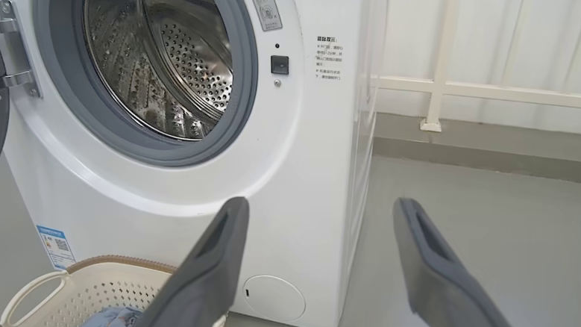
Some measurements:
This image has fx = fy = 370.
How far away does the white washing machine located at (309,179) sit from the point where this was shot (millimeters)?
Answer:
Roughly 468 millimeters
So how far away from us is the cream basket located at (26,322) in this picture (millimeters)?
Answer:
Roughly 524 millimeters
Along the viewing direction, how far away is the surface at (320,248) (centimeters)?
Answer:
Roughly 51.9 centimeters
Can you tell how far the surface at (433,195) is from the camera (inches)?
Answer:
Roughly 40.7 inches
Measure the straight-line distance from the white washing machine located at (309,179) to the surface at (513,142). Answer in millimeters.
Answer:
Roughly 1033 millimeters
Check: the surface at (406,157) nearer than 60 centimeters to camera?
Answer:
No
